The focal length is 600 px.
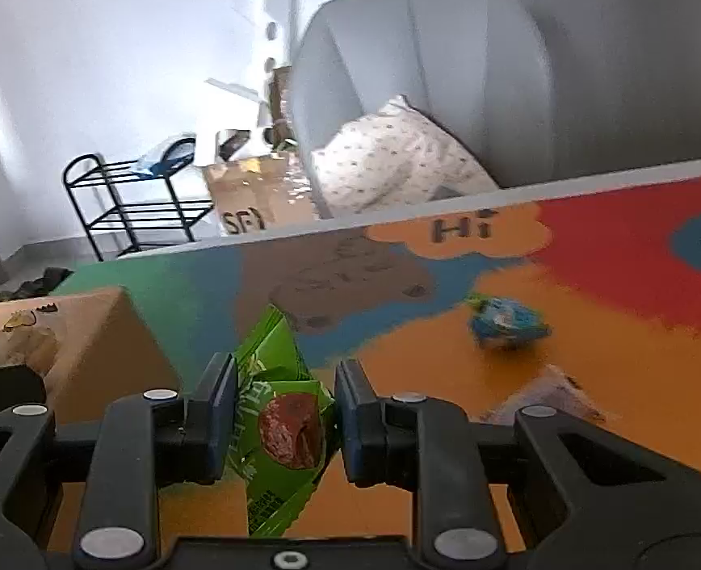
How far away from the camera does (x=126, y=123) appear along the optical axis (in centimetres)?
223.4

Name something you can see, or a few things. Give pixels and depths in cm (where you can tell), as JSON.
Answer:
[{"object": "blue candy pack", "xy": [502, 323], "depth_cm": 33.4}, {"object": "box", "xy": [79, 338]}, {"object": "colourful tabletop", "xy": [677, 379], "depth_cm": 28.9}, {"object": "clear brown-filled pack", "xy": [556, 396]}, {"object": "green snack pack", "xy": [277, 419], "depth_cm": 12.3}]

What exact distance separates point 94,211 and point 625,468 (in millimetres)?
2720

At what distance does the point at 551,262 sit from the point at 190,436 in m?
0.364

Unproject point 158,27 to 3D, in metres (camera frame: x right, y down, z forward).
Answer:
(-0.689, -0.930, 1.972)

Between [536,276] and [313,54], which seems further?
[313,54]

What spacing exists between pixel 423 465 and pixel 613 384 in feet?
0.855

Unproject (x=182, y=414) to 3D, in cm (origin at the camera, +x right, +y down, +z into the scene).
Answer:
(-2.9, 2.3, 10.2)

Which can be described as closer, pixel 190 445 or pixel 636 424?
pixel 190 445

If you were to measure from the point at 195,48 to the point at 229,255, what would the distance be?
1693 mm

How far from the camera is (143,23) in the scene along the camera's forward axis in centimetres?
197.8

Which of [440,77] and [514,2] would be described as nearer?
[514,2]

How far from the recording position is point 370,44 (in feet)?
3.356

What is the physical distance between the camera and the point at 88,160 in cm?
236.6

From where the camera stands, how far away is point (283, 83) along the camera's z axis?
1796 mm

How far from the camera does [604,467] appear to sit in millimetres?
81

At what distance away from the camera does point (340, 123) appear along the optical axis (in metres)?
1.039

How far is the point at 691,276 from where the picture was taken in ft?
1.159
